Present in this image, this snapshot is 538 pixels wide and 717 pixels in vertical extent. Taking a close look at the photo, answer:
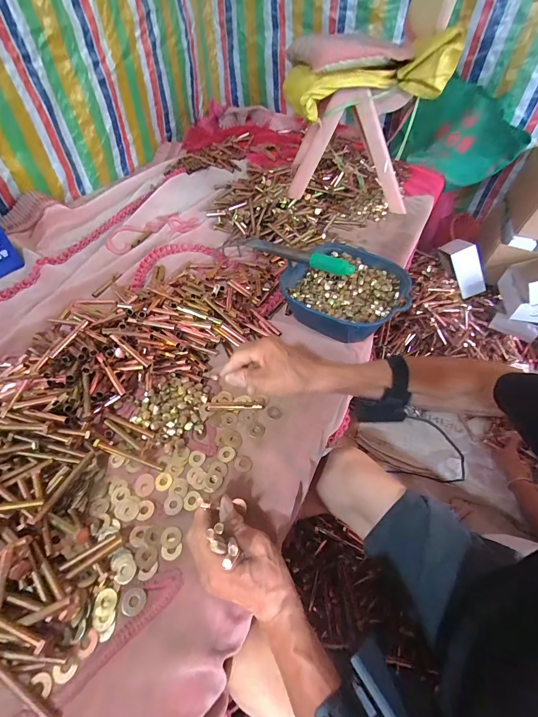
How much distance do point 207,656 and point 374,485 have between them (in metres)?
0.339

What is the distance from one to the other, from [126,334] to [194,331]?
0.374 feet

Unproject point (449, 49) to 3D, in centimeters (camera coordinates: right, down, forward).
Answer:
(36.1, -61.9, 64.5)

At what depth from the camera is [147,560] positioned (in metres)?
0.383

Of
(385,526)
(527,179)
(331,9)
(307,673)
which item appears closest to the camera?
(307,673)

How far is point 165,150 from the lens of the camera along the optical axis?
3.959 feet

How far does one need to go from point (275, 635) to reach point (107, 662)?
0.170 m

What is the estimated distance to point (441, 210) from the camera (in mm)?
1267

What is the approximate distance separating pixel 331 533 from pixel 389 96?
991mm

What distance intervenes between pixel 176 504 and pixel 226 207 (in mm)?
816

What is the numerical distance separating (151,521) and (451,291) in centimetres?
107.3

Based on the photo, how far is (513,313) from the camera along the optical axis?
1015 mm

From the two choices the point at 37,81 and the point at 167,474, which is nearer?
the point at 167,474

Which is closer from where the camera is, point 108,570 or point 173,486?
point 108,570

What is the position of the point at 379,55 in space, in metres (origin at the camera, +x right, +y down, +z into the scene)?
(0.239, -0.655, 0.696)

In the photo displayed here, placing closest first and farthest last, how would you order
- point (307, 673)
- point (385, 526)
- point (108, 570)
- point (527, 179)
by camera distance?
point (307, 673), point (108, 570), point (385, 526), point (527, 179)

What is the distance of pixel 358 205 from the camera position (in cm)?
96.5

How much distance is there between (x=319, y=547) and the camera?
0.667m

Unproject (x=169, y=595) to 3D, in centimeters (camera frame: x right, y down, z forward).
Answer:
(-11.0, 26.4, 35.8)

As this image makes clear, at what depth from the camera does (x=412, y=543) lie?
0.531m

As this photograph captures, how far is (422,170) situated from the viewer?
3.742 ft

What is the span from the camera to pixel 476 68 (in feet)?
3.493

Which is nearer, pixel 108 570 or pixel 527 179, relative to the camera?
pixel 108 570
